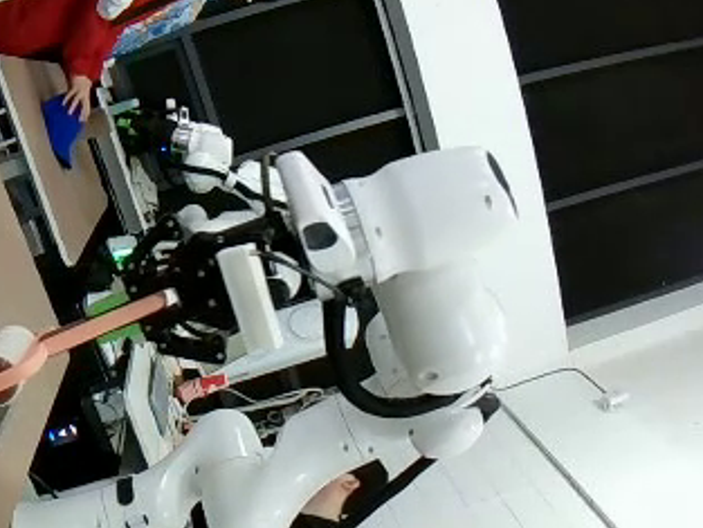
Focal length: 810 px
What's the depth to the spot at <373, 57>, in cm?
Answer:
It's roughly 477.7 centimetres from the lens.
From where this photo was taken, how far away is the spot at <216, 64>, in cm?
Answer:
Looks like 456.2 centimetres.
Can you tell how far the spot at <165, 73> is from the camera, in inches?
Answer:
Roughly 177.2 inches.
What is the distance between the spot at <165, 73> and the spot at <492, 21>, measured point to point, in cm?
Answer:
About 194.9 centimetres.
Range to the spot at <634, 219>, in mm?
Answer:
5345 millimetres or so.
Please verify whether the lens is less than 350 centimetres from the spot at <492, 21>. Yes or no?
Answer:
no
